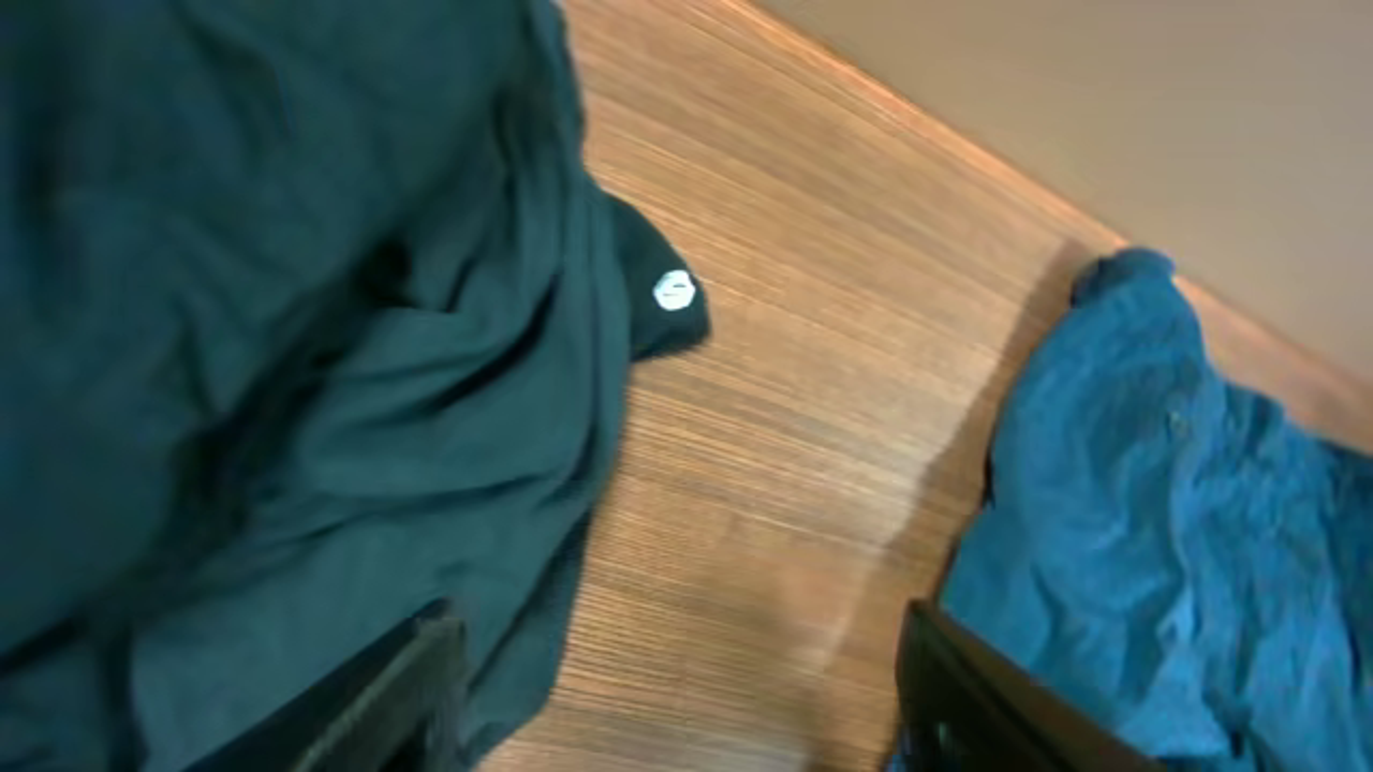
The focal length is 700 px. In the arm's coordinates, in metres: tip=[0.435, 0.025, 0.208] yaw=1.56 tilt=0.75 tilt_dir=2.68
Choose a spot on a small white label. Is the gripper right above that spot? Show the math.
Small white label: pixel (674, 290)
Going straight down, the gripper lands at: (505, 567)
Error right in the image ~ 0.076 m
Error up in the image ~ 0.125 m
Image right, in the arm's axes = (cos(yaw), sin(yaw)) = (cos(1.56), sin(1.56)) = (0.011, 1.000)
Image up, in the arm's axes = (-sin(yaw), cos(yaw)) = (-1.000, 0.011)
Move = error right * image right + error up * image up = 0.076 * (0.011, 1.000) + 0.125 * (-1.000, 0.011) = (-0.124, 0.077) m
Goal = tip + move = (0.435, 0.025) + (-0.124, 0.077) = (0.311, 0.102) m
Distance to move = sqrt((-0.124)**2 + 0.077**2) = 0.146 m
Lined up (within 0.02 m)? 0.146 >= 0.02, so no
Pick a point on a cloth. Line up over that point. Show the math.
Cloth: pixel (1161, 575)
Going straight down, the gripper lands at: (505, 567)
Error right in the image ~ 0.355 m
Error up in the image ~ -0.010 m
Image right, in the arm's axes = (cos(yaw), sin(yaw)) = (cos(1.56), sin(1.56)) = (0.011, 1.000)
Image up, in the arm's axes = (-sin(yaw), cos(yaw)) = (-1.000, 0.011)
Move = error right * image right + error up * image up = 0.355 * (0.011, 1.000) + (-0.010) * (-1.000, 0.011) = (0.014, 0.355) m
Goal = tip + move = (0.435, 0.025) + (0.014, 0.355) = (0.449, 0.380) m
Distance to move = sqrt(0.014**2 + 0.355**2) = 0.355 m
Lined up to begin with (within 0.02 m)? 0.355 >= 0.02, so no
